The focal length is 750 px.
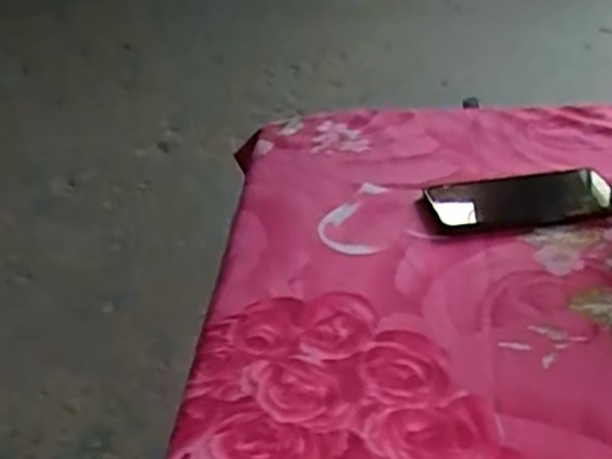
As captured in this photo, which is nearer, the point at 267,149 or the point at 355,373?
the point at 355,373

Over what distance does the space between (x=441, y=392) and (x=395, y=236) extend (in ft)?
0.57

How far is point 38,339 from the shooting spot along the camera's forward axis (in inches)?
54.12

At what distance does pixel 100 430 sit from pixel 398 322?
0.83 metres

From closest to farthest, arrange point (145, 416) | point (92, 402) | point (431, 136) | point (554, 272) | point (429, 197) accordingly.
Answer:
1. point (554, 272)
2. point (429, 197)
3. point (431, 136)
4. point (145, 416)
5. point (92, 402)

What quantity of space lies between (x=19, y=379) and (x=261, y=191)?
3.071 ft

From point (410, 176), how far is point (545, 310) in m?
0.21

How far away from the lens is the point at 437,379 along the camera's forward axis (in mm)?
469

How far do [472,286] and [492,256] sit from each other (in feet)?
0.17

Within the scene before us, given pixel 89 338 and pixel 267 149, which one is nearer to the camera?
pixel 267 149

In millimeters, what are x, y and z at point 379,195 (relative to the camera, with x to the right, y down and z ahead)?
(65, -30, 659)

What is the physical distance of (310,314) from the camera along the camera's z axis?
53.3 centimetres

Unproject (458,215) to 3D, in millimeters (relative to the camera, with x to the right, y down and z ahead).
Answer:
(127, -12, 620)

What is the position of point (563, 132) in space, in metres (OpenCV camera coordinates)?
(0.256, -0.096, 0.737)

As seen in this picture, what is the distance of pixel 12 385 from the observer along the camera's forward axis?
140.6 cm

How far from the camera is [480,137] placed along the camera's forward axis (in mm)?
743

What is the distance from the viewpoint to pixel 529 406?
44.5 cm

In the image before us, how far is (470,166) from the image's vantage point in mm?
692

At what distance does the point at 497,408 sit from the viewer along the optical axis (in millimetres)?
447

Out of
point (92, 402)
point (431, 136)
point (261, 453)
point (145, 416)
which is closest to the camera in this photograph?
point (261, 453)

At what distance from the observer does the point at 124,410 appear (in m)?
1.19

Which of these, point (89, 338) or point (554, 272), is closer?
point (554, 272)

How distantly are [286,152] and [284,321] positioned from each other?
26.4 cm
